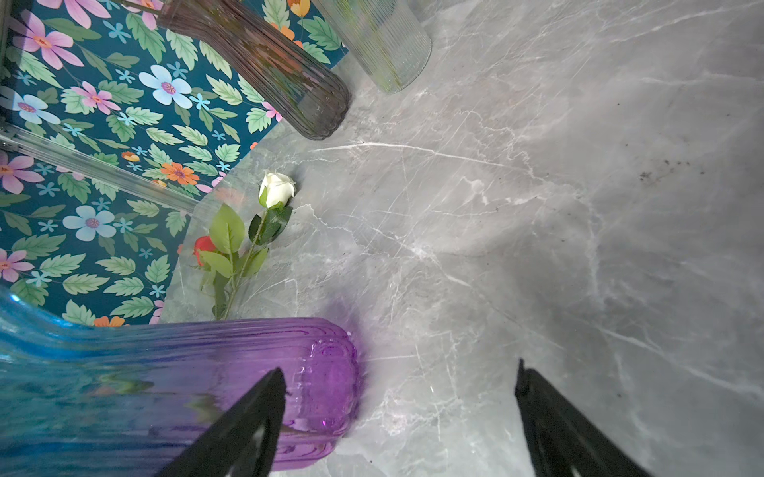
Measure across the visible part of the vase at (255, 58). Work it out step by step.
Actual span ≈ 7.3 cm
Edges: (242, 76), (277, 30)
Apparent span = √((277 - 242)² + (76 - 30)²) = 58 px
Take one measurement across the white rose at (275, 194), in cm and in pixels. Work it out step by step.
Actual span ≈ 4.9 cm
Edges: (272, 206), (282, 174)
Apparent span = √((282 - 272)² + (206 - 174)²) = 34 px
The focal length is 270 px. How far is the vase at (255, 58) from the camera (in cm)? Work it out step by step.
Distance from the camera = focal length · actual span / apparent span = 270 · 7.3 / 58 = 34.0 cm
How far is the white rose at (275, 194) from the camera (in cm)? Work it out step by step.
Distance from the camera = focal length · actual span / apparent span = 270 · 4.9 / 34 = 38.9 cm
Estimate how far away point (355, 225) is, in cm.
30.9
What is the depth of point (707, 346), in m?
0.123
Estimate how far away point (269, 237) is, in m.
0.412
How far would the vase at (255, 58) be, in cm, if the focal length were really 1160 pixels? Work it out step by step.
Distance from the camera = focal length · actual span / apparent span = 1160 · 7.3 / 58 = 146.0 cm
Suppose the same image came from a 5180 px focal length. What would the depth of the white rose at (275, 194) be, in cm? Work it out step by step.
Distance from the camera = focal length · actual span / apparent span = 5180 · 4.9 / 34 = 746.5 cm
